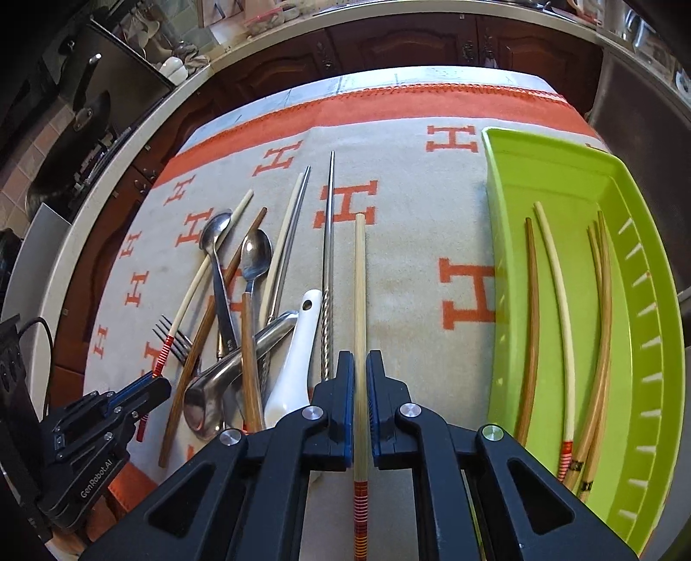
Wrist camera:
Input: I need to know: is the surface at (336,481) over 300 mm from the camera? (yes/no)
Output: no
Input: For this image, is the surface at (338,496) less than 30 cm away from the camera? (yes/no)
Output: yes
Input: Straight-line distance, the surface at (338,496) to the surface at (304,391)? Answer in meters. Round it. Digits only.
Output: 0.07
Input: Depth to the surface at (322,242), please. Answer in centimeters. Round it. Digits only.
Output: 21
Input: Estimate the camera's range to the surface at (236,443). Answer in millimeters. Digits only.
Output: 62
